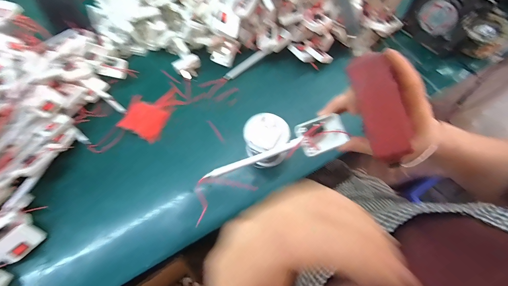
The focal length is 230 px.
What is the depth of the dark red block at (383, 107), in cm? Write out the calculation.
Endpoints: (362, 55), (399, 160)
Physical span: about 8.6 cm
Apparent span = sqrt((399 - 362)^2 + (160 - 55)^2) = 111 px
Distance from the camera = focal length * physical span / apparent span = 230 * 8.6 / 111 = 17.8 cm
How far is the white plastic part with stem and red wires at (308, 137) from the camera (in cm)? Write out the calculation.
Endpoints: (201, 178), (342, 124)
Physical span: about 16.8 cm
Apparent span = sqrt((342 - 201)^2 + (178 - 124)^2) = 151 px
Distance from the camera = focal length * physical span / apparent span = 230 * 16.8 / 151 = 25.6 cm
